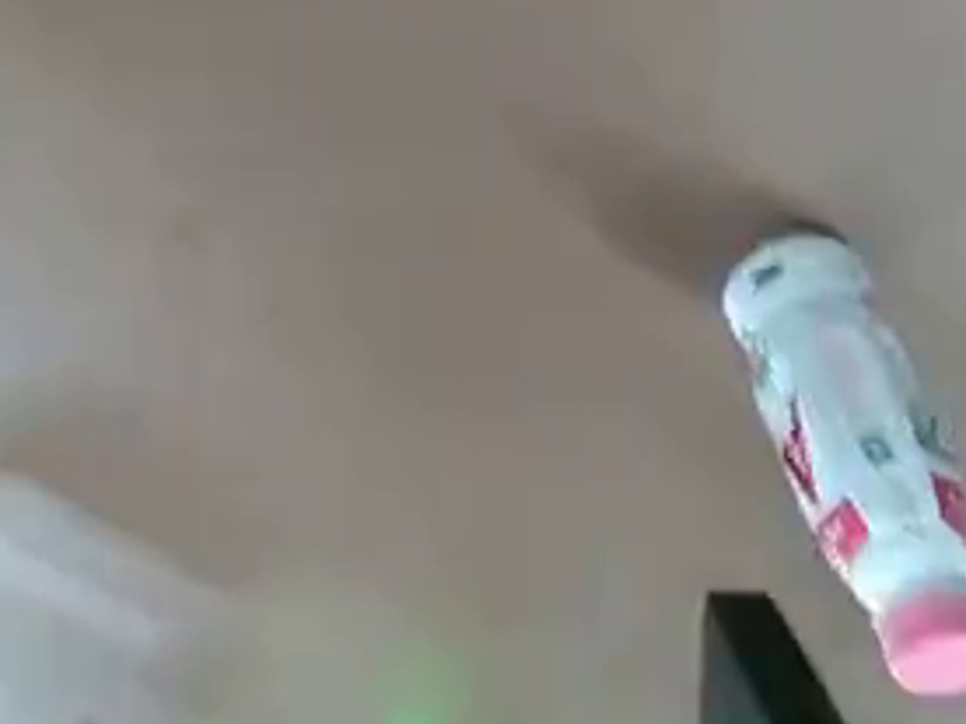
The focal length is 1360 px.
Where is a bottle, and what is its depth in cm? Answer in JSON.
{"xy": [855, 463], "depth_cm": 54.0}
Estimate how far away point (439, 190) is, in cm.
59.3
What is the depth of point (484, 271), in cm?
62.8
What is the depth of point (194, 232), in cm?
59.8
